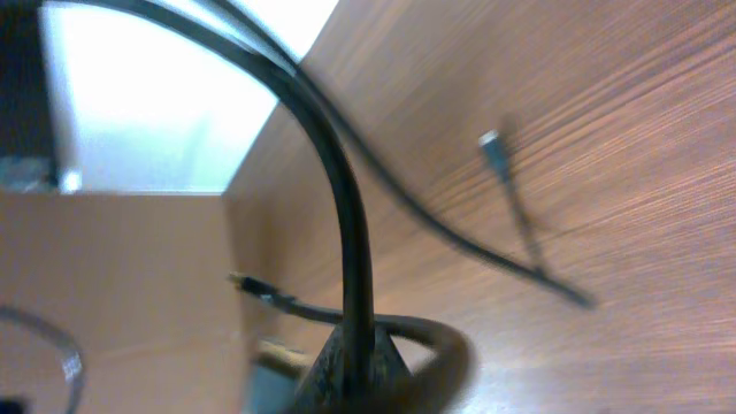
What is the distance between the camera and the spot at pixel x=537, y=338?
A) 595 mm
B) 343 mm
B
Can you tell me whether the spot at pixel x=89, y=176 or the spot at pixel x=538, y=316 is closer to the camera?
A) the spot at pixel x=538, y=316
B) the spot at pixel x=89, y=176
A
If you measured from the camera, would the spot at pixel x=194, y=162 or the spot at pixel x=441, y=216 be closer?
A) the spot at pixel x=441, y=216
B) the spot at pixel x=194, y=162
A
What's the 3D distance the spot at pixel x=520, y=306 to the spot at pixel x=194, y=162?
A) 855 mm
B) 436 mm
A
